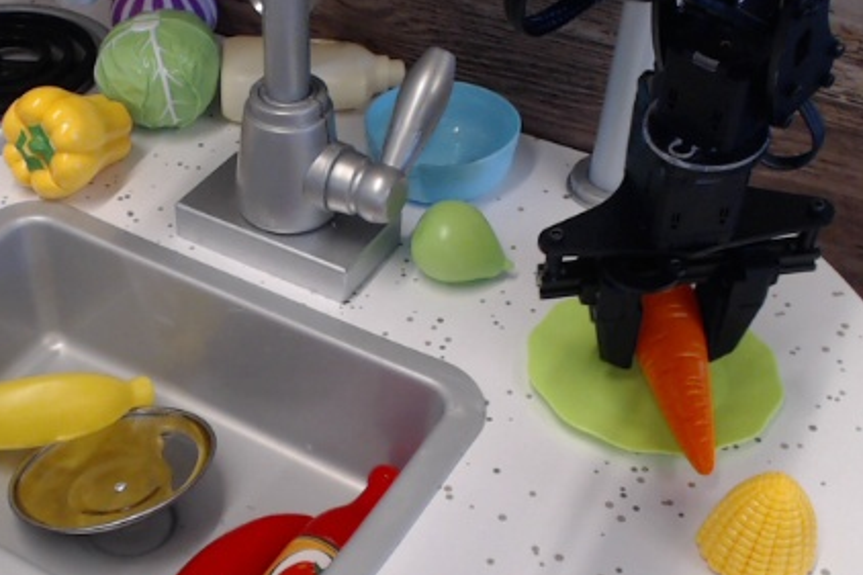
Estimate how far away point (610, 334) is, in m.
0.470
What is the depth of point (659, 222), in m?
0.427
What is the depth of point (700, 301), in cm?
49.7
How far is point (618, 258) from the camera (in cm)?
45.0
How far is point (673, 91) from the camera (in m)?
0.392
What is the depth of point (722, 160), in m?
0.397
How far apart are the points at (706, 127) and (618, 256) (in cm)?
6.9
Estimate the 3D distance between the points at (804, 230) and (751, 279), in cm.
2.6
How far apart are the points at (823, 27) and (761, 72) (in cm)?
2.1
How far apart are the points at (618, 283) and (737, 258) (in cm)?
4.6
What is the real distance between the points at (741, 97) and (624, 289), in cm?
9.1
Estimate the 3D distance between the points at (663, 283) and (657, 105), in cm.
7.4
